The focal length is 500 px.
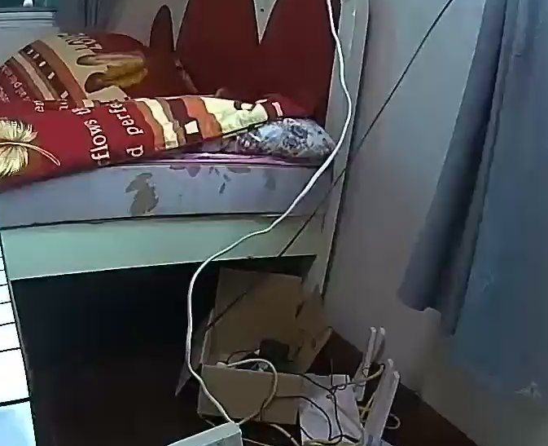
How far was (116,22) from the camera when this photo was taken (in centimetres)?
211.5

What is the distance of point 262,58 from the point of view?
52.46 inches

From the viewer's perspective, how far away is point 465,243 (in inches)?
27.56

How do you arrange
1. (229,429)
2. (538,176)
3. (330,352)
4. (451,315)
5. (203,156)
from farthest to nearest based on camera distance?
1. (330,352)
2. (203,156)
3. (229,429)
4. (451,315)
5. (538,176)

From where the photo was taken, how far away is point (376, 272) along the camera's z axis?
1074 mm

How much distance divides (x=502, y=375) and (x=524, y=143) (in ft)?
0.995

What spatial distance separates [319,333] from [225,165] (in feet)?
1.212

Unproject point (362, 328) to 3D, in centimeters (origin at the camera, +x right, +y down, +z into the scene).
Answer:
(20.4, 23.5, 111.1)

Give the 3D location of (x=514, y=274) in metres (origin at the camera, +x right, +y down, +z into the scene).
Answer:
(0.313, 0.051, 0.597)

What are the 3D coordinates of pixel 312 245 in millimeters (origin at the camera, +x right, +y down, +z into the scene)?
(88, 52, 1161)

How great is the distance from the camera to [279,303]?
3.741 feet

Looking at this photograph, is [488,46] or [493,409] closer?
[488,46]

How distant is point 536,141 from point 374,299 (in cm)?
58.3

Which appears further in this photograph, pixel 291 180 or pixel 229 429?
pixel 291 180

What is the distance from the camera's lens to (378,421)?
2.833 feet

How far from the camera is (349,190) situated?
1146mm

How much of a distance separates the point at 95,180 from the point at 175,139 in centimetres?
16.3

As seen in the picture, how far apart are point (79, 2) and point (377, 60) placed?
1.532 m

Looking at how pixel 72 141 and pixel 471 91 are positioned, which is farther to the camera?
pixel 72 141

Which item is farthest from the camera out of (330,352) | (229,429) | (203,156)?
(330,352)

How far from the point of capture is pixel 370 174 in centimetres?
109.2

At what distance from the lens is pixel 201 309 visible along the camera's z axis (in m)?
1.205

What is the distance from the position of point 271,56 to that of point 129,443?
1.004 m
